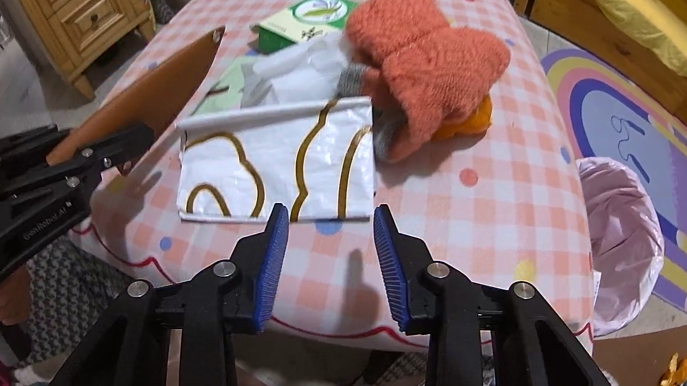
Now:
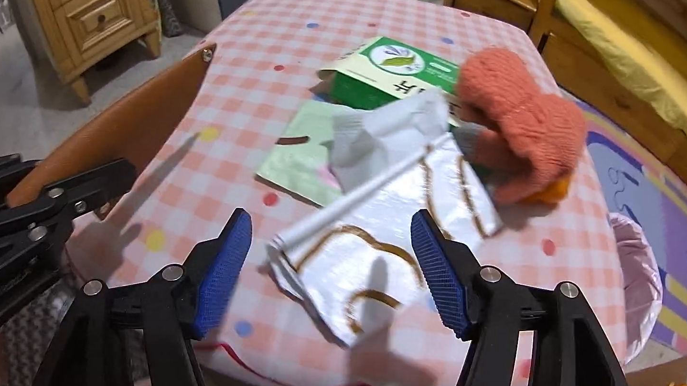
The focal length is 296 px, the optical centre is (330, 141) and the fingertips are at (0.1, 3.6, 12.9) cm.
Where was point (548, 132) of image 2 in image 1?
[435, 70]
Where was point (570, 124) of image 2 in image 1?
[469, 59]
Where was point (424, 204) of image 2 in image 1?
[310, 134]
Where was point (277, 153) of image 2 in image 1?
[205, 103]
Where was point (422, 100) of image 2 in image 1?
[316, 42]
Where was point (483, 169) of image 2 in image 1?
[374, 110]
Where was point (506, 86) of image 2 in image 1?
[394, 26]
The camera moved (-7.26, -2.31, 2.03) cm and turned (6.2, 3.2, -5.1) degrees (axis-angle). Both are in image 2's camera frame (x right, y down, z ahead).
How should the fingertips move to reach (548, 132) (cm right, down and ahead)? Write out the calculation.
In image 1: (435, 70)
Lens distortion: too large to triangulate
Depth ≈ 14.3 cm
Right of the camera ≈ 13.2 cm
Down from the camera ≈ -0.6 cm
From the fingertips = (right, down, depth) - fingertips = (13.2, -0.6, 14.3) - (0.1, 3.6, 12.9) = (13.1, -4.2, 1.4) cm
Between the fingers? no
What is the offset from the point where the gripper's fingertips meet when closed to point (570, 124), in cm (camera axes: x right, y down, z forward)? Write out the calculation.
In image 1: (469, 59)
Lens distortion: too large to triangulate
Depth ≈ 14.3 cm
Right of the camera ≈ 15.4 cm
Down from the camera ≈ -1.1 cm
From the fingertips = (right, down, depth) - fingertips = (15.4, -1.1, 14.3) - (0.1, 3.6, 12.9) = (15.3, -4.7, 1.4) cm
Between the fingers? no
